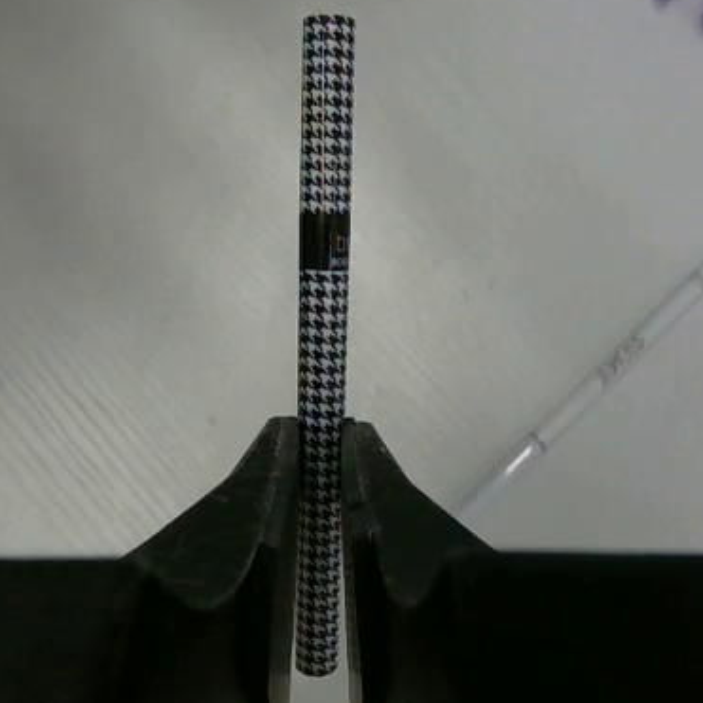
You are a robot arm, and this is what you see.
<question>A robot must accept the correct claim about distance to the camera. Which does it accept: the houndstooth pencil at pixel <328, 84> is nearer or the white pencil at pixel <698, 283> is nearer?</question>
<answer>the houndstooth pencil is nearer</answer>
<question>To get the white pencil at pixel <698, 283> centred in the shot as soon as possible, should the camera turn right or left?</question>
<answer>right</answer>
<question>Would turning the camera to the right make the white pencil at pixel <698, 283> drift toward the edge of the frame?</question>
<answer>no</answer>
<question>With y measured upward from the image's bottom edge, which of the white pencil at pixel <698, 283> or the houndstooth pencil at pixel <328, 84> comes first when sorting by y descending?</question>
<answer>the houndstooth pencil</answer>
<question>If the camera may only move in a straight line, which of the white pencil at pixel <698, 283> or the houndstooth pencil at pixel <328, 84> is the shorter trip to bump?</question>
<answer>the houndstooth pencil</answer>
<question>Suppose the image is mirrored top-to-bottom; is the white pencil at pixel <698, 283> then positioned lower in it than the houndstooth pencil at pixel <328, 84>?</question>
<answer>no</answer>
